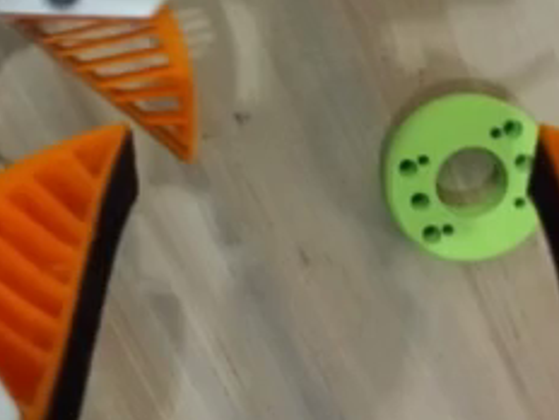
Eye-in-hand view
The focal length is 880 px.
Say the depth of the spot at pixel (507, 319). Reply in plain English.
From the viewpoint of this photo, the spot at pixel (507, 319) is 50.3 cm away.

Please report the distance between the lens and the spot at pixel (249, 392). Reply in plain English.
The spot at pixel (249, 392) has a depth from the camera of 51.0 cm.

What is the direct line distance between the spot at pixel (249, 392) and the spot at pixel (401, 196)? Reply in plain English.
The spot at pixel (249, 392) and the spot at pixel (401, 196) are 14.5 cm apart.

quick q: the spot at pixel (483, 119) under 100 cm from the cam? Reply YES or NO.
YES

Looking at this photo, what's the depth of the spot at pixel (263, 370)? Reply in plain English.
The range from the camera to the spot at pixel (263, 370) is 50.7 cm.

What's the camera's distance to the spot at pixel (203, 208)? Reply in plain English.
The z-distance from the camera to the spot at pixel (203, 208) is 47.8 cm.

